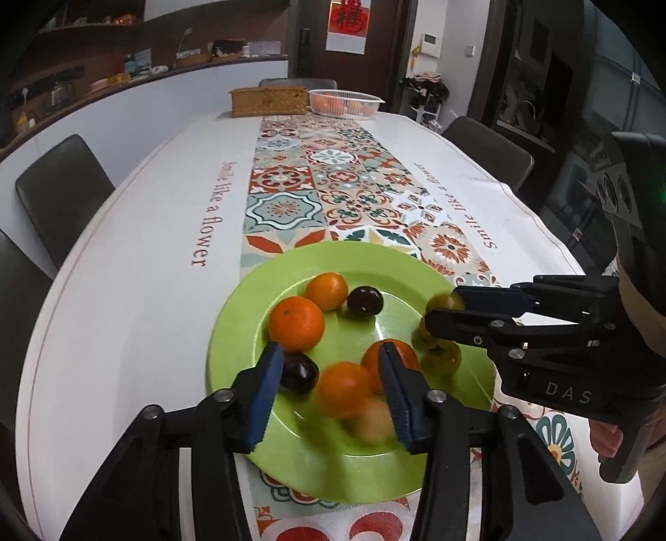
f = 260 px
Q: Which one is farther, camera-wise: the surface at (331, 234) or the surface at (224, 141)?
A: the surface at (224, 141)
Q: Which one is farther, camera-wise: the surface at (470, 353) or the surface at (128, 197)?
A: the surface at (128, 197)
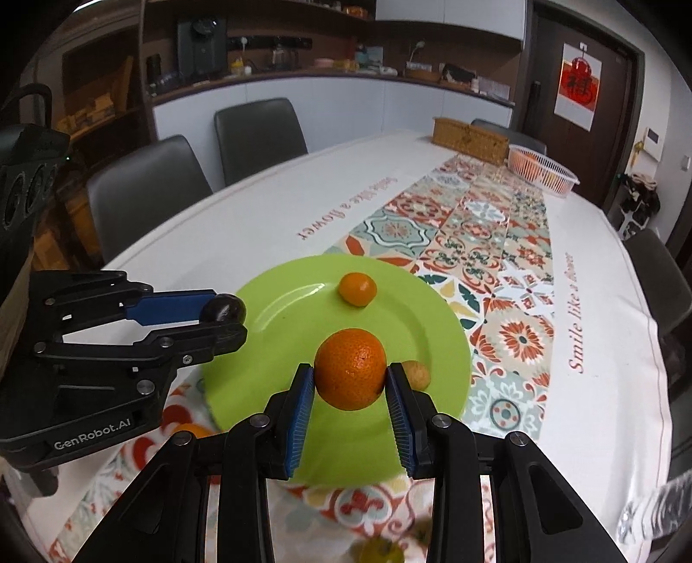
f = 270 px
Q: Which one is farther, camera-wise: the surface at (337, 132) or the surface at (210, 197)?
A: the surface at (337, 132)
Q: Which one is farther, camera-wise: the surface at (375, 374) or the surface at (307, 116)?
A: the surface at (307, 116)
